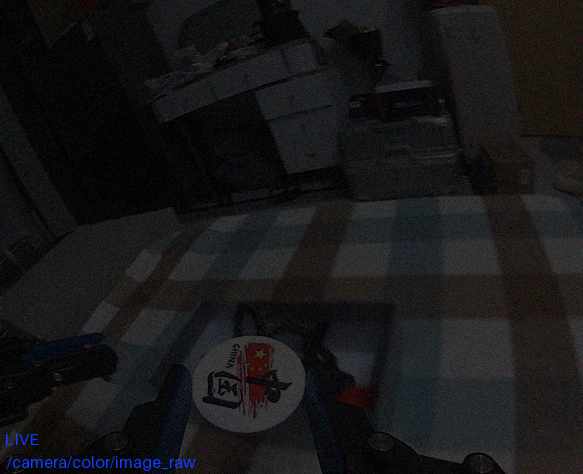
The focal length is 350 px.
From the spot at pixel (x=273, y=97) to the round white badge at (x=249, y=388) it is 62.2 in.
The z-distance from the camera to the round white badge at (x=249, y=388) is 4.5 in.
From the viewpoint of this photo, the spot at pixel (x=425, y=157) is 48.6 in away.
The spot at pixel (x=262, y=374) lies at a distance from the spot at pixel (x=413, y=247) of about 12.3 in.
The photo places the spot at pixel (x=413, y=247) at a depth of 15.3 in.
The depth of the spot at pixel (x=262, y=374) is 4.7 in.
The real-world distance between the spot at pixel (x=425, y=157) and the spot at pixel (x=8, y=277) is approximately 77.0 in.
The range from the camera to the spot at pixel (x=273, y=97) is 60.1 in.
